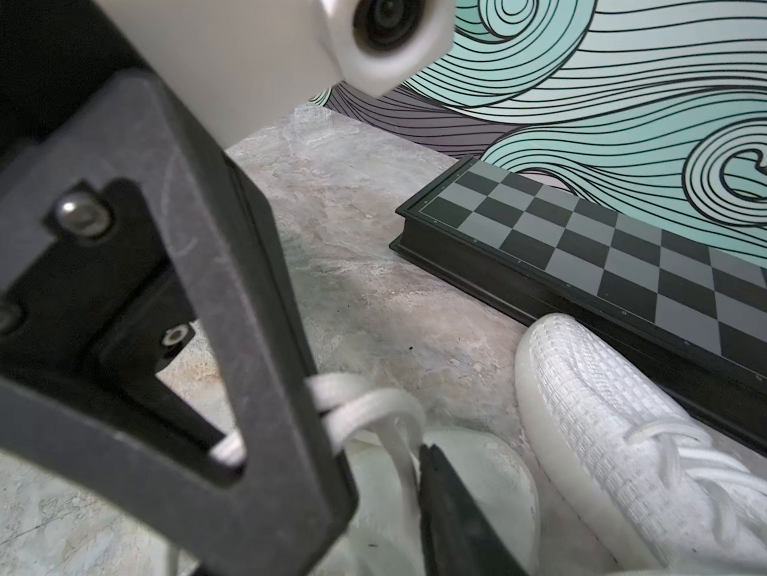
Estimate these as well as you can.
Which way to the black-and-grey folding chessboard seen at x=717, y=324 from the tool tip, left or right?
right

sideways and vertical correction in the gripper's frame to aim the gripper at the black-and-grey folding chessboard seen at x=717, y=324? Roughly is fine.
0.24 metres right, 0.04 metres down

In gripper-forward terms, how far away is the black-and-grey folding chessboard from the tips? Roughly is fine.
0.13 metres

